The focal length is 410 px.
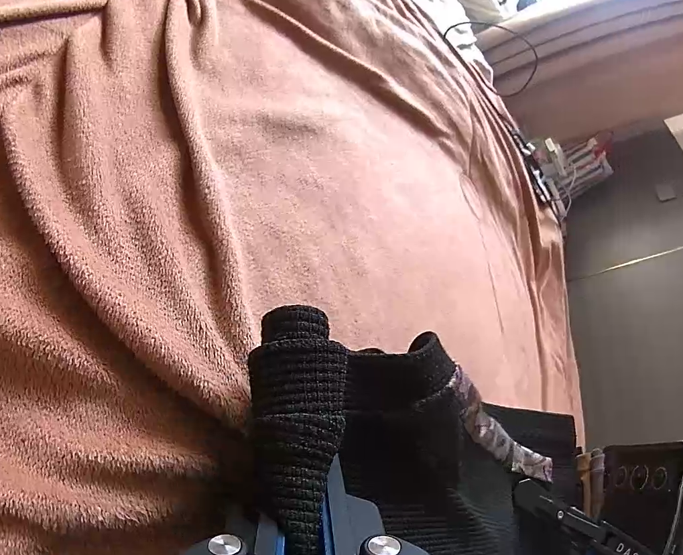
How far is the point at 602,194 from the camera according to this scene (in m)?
1.552

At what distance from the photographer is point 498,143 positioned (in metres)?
0.540

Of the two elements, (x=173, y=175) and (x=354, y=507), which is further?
(x=173, y=175)

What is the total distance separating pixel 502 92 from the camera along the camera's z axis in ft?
4.635

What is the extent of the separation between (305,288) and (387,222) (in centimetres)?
10.4

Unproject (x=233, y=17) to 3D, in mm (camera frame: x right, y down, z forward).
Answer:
(-61, -169, 217)

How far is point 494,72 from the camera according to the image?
135.1 cm

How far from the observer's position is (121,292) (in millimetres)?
104

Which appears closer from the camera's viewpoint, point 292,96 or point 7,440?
point 7,440

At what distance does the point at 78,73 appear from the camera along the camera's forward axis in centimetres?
12.2

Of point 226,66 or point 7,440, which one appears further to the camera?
point 226,66

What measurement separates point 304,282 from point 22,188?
0.119 metres

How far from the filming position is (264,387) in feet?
0.326

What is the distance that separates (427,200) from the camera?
0.332 meters

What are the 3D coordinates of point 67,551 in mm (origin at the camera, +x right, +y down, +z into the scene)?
(-66, 63, 65)

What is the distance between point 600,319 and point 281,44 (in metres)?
1.600

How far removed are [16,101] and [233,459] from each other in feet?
0.478
